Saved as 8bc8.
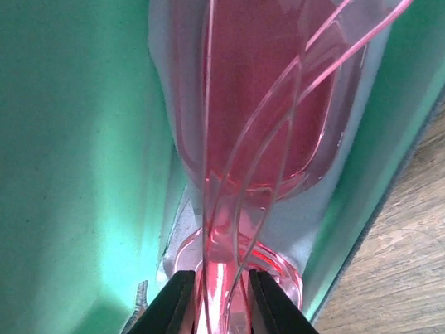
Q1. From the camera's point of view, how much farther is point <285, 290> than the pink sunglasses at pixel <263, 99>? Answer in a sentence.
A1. It's 2.2 cm farther away.

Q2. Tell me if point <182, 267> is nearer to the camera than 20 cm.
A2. yes

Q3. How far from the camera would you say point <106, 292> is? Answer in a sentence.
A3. I'd say 12.0 cm.

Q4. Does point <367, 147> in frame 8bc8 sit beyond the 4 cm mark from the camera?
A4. yes

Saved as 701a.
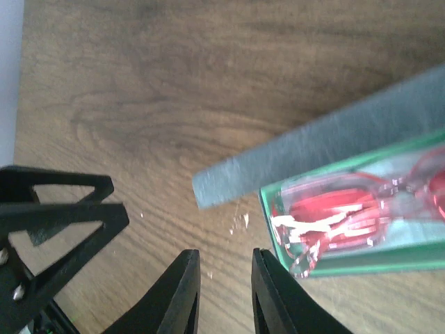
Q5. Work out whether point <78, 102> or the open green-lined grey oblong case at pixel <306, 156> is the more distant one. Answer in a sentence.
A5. Point <78, 102> is more distant.

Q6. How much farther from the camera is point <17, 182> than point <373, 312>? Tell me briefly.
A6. About 3.9 cm further away.

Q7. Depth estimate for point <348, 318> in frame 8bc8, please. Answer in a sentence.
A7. Its depth is about 11.8 cm.

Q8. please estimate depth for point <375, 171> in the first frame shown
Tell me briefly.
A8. 8.5 cm.

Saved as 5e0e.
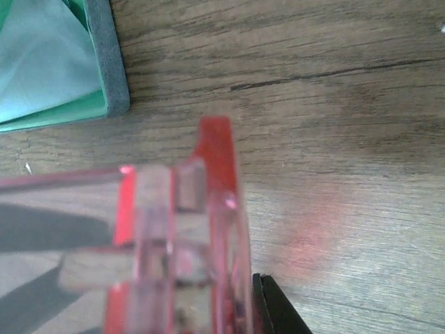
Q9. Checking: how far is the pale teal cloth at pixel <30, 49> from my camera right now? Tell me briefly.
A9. Around 19.3 cm.

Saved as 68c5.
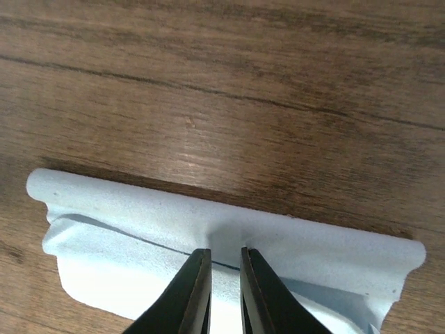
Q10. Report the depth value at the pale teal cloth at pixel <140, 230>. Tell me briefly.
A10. 10.2 cm.

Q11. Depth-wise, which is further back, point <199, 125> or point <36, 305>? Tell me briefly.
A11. Farther: point <36, 305>

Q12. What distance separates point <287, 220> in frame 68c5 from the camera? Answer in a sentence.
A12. I'd estimate 8.9 cm.

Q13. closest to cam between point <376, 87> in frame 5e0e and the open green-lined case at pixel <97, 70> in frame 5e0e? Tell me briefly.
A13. Point <376, 87> in frame 5e0e, by the look of it.

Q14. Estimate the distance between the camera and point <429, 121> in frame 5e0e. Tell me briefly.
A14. Somewhere near 11.0 cm.

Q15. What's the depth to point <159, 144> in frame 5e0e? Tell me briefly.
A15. 17.8 cm.

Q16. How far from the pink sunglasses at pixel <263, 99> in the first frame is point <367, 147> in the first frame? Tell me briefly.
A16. ~3.0 cm

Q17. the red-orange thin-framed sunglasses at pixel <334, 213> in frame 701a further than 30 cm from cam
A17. no

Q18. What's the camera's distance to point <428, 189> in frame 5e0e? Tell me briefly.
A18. Around 11.6 cm.

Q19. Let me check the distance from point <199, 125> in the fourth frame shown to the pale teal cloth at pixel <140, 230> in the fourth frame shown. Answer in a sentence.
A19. I get 4.6 cm.

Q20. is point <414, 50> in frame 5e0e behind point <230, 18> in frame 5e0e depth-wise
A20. no

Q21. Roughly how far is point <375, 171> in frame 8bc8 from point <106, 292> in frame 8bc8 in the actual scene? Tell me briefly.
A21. Straight line: 10.2 cm.

